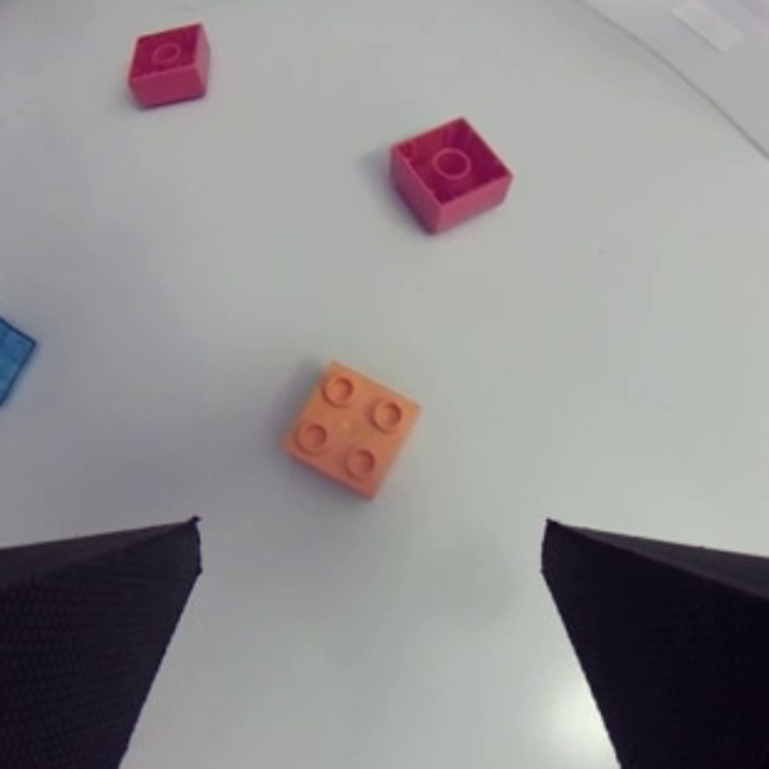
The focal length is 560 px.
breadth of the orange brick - 3.1 cm
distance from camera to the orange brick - 16.6 cm
